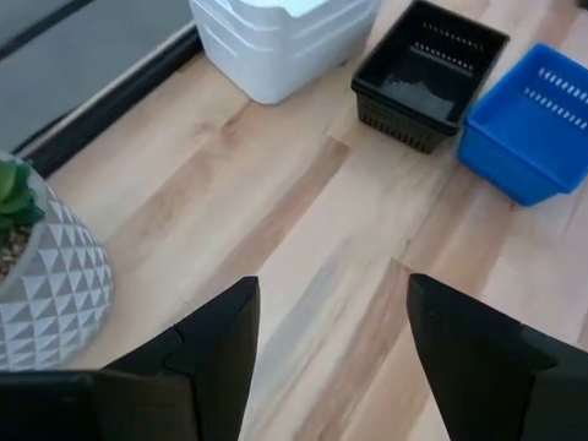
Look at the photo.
Is it the case that the point at (202,354) lies farther from the camera than the grey-white patterned pot at (6,300)?
(A) No
(B) Yes
A
What's the front-to-back distance from the point at (344,201) to the point at (7,71), relative to the camera?
(A) 4709 millimeters
(B) 1032 millimeters
(C) 2839 millimeters
(D) 1711 millimeters
B
dist the grey-white patterned pot at (6,300) to the point at (44,52)?
(A) 1632 millimeters
(B) 771 millimeters
(C) 364 millimeters
A
Tell me the distance from the viewpoint to the point at (446,124).
(A) 205 millimeters
(B) 362 millimeters
B
Need depth of the point at (44,52) from the camera.
(A) 1484 millimeters
(B) 3363 millimeters
(C) 2234 millimeters
A
